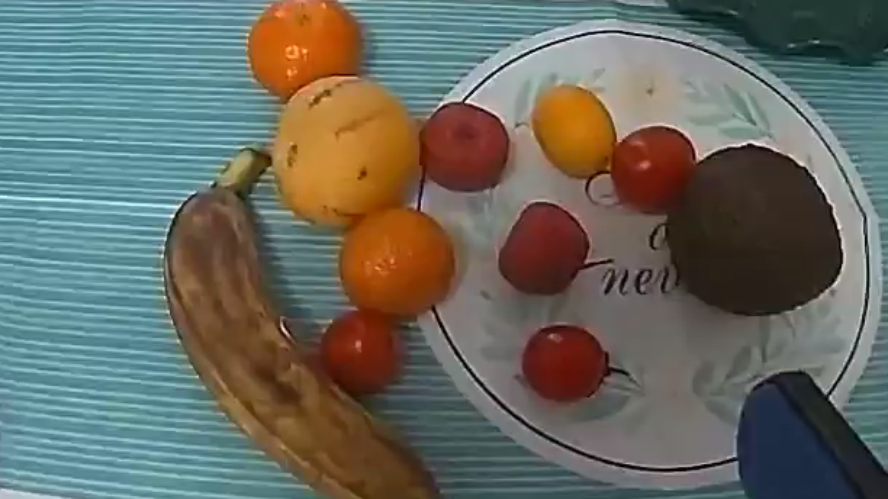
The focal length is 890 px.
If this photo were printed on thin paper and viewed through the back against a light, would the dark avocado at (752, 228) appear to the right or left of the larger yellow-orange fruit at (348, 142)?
left
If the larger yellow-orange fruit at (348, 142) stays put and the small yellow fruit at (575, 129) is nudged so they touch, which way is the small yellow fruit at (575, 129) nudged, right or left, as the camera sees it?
left
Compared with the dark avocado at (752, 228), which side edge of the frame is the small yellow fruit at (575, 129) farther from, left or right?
right
